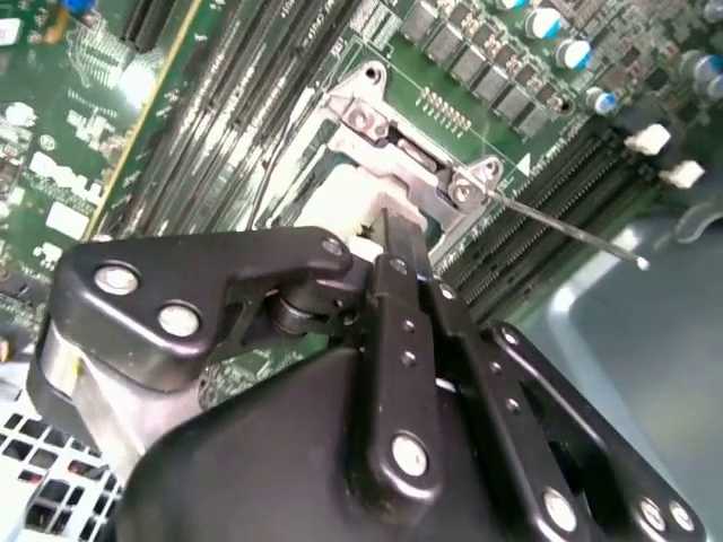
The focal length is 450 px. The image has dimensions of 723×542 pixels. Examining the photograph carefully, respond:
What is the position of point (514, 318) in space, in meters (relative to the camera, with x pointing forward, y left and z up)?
(0.205, -0.071, -0.023)

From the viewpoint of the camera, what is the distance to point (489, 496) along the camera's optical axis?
71 mm

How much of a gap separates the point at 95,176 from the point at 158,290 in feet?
0.409

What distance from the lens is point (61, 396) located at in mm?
75

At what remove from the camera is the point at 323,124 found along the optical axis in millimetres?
158

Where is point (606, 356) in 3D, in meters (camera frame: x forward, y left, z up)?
(0.166, -0.092, -0.033)

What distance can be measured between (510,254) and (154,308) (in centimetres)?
15.2

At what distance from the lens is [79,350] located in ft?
0.225

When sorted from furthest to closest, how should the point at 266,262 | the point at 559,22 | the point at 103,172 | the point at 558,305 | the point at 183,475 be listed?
the point at 558,305
the point at 103,172
the point at 559,22
the point at 266,262
the point at 183,475

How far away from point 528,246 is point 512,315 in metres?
0.035

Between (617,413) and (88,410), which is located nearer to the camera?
(88,410)

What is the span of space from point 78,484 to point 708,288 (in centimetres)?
30.1

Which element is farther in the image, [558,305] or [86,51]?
[558,305]

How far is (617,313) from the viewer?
172 millimetres

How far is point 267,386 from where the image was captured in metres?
0.071

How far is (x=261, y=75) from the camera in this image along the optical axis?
0.487 ft

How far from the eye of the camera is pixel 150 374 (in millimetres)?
66

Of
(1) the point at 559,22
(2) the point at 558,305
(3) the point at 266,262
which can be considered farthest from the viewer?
(2) the point at 558,305

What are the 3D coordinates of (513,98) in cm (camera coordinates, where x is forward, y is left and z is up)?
(14.9, -5.1, 5.7)

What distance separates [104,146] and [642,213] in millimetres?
209

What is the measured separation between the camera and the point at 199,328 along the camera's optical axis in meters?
0.070

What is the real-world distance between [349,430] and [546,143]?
0.138m
